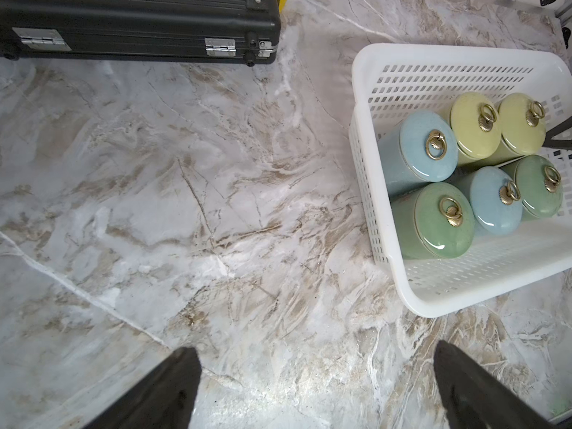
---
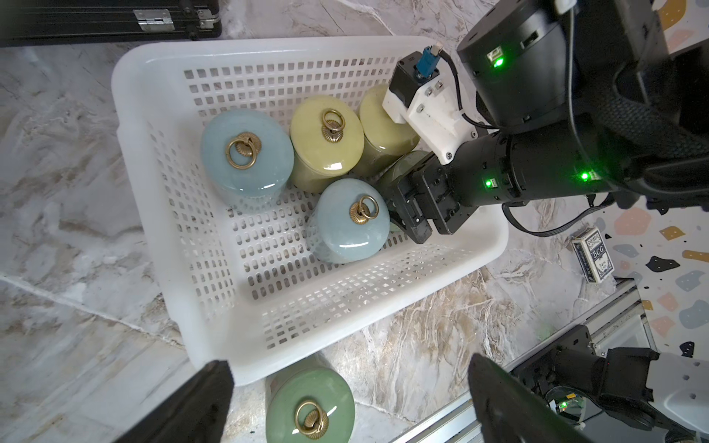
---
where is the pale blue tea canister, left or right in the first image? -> Right.
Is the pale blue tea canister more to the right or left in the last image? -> Left.
